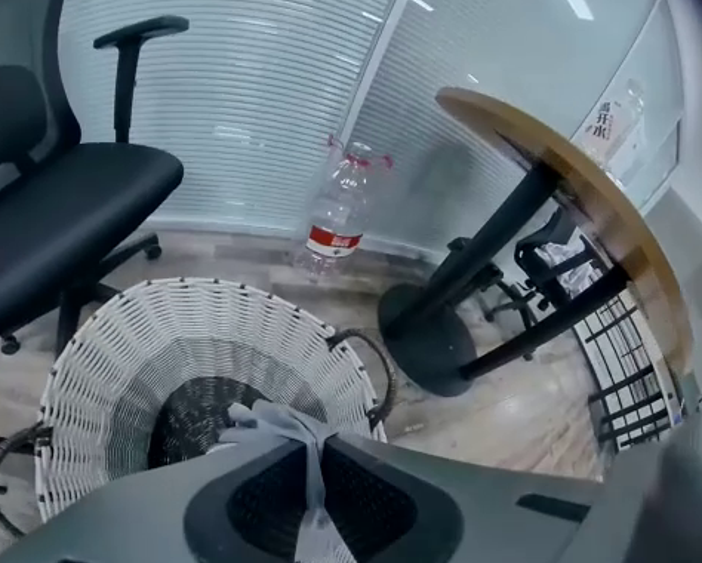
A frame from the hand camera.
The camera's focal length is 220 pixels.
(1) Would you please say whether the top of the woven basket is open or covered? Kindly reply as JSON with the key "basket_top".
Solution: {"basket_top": "open"}
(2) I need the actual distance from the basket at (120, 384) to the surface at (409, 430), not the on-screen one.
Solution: 0.787 m
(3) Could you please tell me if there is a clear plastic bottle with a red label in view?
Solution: Yes, a clear plastic bottle with a red label is in view.
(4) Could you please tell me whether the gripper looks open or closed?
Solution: It looks closed.
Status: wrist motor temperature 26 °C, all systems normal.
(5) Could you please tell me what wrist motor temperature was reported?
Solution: The reported wrist motor temperature is 26 °C.
